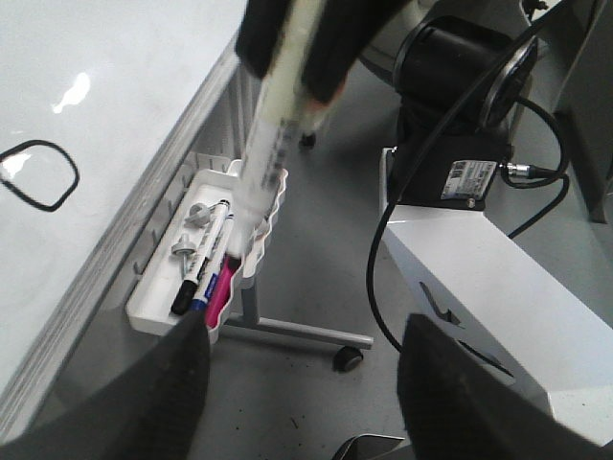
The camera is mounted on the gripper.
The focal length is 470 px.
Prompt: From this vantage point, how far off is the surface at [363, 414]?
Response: About 1.084m.

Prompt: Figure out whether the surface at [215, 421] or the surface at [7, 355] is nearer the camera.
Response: The surface at [7, 355].

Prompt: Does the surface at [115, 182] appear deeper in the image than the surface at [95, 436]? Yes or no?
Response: Yes.

